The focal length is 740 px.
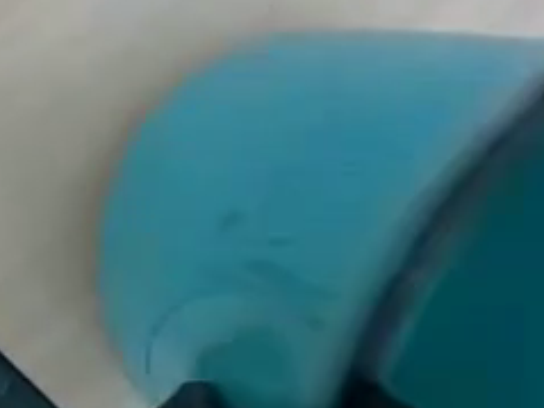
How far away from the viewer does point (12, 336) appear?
0.145 metres

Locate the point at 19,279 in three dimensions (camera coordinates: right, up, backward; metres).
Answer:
(-0.052, -0.015, -0.146)

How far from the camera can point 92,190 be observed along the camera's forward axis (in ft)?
0.500

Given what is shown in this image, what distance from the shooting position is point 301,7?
169 mm

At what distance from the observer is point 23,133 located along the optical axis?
145mm

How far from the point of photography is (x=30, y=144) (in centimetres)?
14.5

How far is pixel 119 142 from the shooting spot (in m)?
0.154

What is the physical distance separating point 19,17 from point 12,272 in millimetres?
50

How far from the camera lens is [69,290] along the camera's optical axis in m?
0.152

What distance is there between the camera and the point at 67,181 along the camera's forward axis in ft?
0.492

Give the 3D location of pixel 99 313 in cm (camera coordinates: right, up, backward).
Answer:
(-3.8, -2.4, -15.5)

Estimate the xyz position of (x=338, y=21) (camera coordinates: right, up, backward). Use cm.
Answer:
(1.4, 4.1, -17.5)

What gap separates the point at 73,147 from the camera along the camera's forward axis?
150 millimetres
